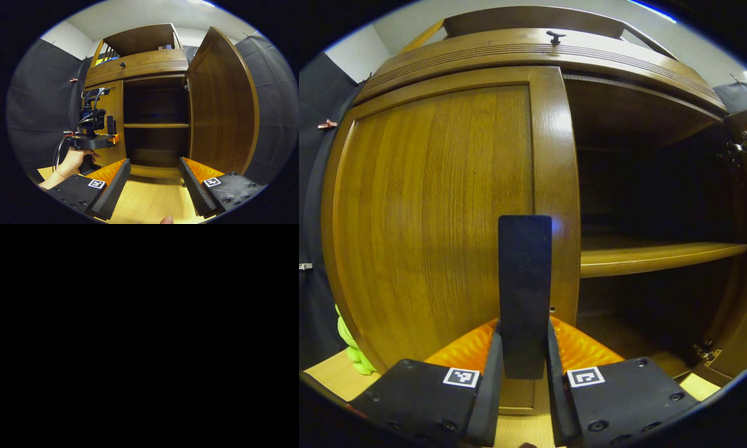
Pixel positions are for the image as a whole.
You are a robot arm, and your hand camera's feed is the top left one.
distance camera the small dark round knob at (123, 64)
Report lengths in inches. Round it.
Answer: 15 inches.
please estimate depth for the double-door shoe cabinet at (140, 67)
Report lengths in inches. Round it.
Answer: 15 inches.
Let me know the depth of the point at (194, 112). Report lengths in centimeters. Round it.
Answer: 29 centimeters.
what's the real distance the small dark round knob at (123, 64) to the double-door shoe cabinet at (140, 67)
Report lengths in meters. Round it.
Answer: 0.08 meters.
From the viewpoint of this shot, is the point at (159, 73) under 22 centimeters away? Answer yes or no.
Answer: No.
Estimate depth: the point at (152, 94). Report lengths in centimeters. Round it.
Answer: 70 centimeters.
